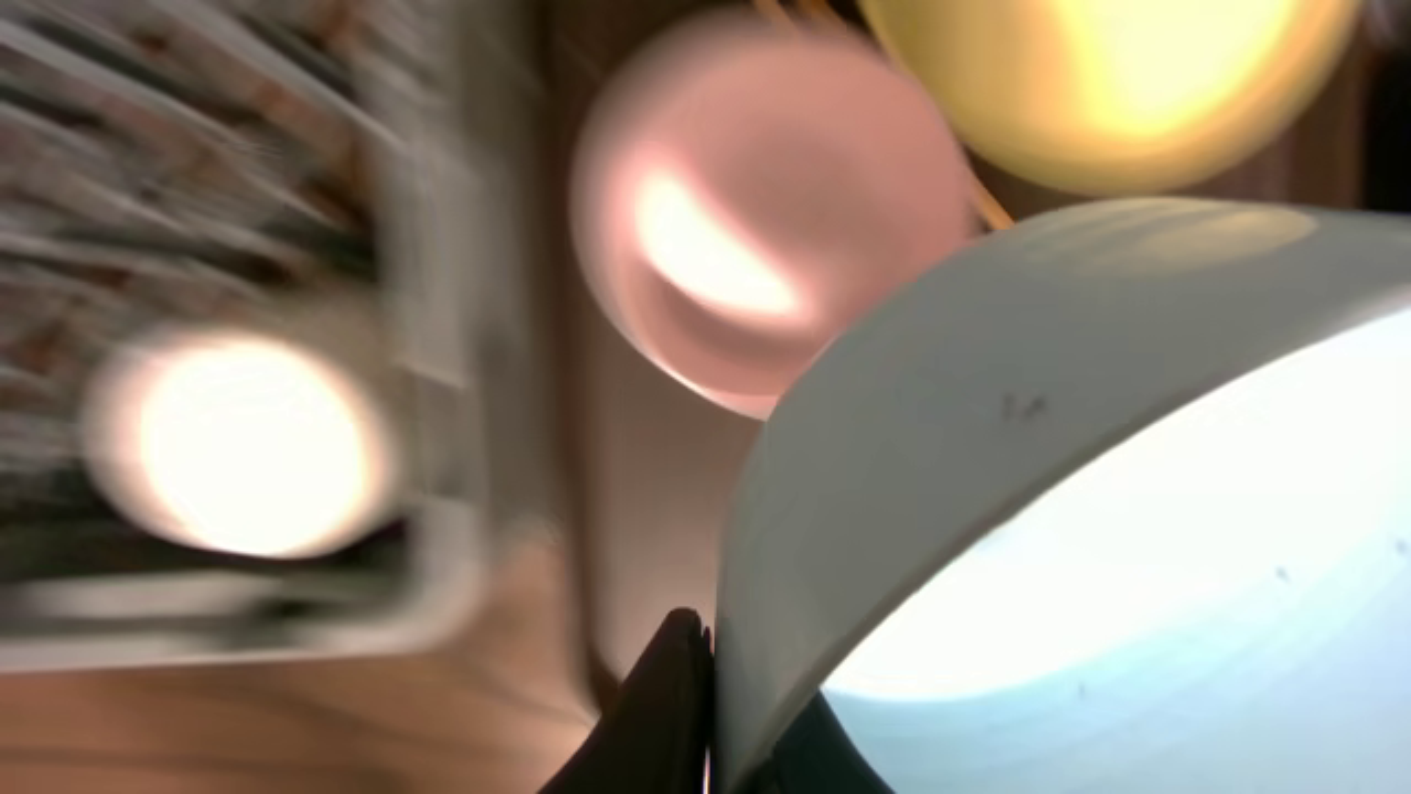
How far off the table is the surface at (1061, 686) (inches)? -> Its height is 5.9 inches.
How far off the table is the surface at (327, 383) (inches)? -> Its height is 4.0 inches.
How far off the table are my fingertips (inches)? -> The drop is 7.1 inches.
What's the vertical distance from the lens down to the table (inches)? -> The camera is at 10.7 inches.
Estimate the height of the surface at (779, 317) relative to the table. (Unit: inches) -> Its height is 0.8 inches.
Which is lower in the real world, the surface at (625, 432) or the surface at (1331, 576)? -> The surface at (625, 432) is lower.
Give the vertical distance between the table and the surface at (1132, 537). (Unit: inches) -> It's 6.0 inches up.
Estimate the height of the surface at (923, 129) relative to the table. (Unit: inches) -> Its height is 1.4 inches.
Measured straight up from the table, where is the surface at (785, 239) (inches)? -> Its height is 0.8 inches.
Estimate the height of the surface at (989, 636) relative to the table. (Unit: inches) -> Its height is 5.8 inches.
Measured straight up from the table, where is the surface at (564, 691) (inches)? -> It's 0.0 inches up.
